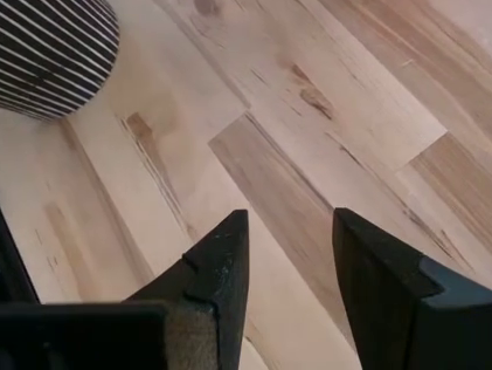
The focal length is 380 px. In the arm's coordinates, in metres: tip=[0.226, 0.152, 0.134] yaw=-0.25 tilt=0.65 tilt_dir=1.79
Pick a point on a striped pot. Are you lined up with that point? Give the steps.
Striped pot: at (26, 57)
Spot straight below the gripper: (346, 235)
Gap right in the image: about -0.200 m
Gap up in the image: about 0.116 m
Image right, in the arm's axes = (cos(yaw), sin(yaw)) = (cos(-0.25), sin(-0.25)) = (0.969, -0.247)
Image up, in the arm's axes = (-sin(yaw), cos(yaw)) = (0.247, 0.969)
Move = gap right * image right + gap up * image up = -0.200 * (0.969, -0.247) + 0.116 * (0.247, 0.969) = (-0.165, 0.162) m
Target = tip + move = (0.226, 0.152) + (-0.165, 0.162) = (0.061, 0.314) m
Length of the move = sqrt((-0.165)^2 + 0.162^2) = 0.231 m
Lined up (within 0.02 m)? 0.231 >= 0.02, so no
